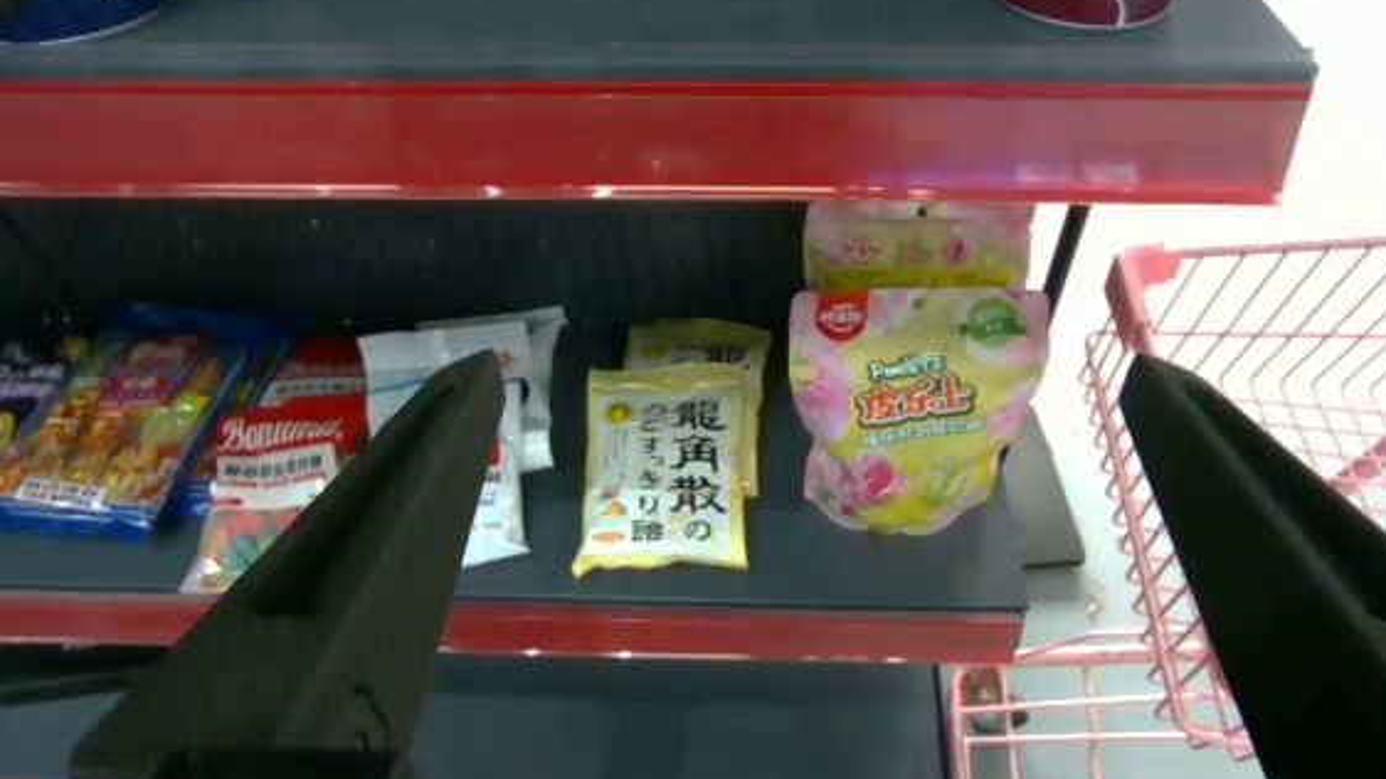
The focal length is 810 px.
Input: How much is the width of the yellow packet at (x=664, y=415)? Round it.
Output: 12 cm
Input: So which is further, the yellow packet at (x=664, y=415) or the blue can?
Output: the yellow packet
